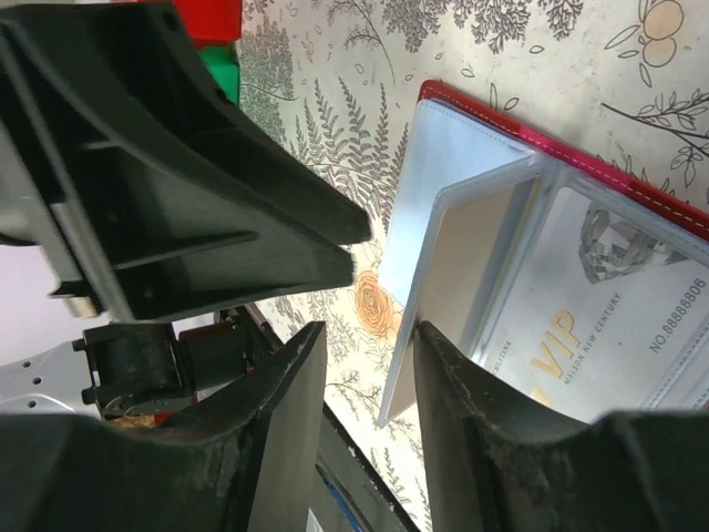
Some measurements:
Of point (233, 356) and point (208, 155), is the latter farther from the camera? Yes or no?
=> No
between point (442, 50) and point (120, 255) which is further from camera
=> Point (442, 50)
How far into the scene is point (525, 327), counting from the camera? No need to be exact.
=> 17 centimetres
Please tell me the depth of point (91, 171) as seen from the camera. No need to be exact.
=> 15 centimetres
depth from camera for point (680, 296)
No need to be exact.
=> 12 centimetres
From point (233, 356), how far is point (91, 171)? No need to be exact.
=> 34 centimetres
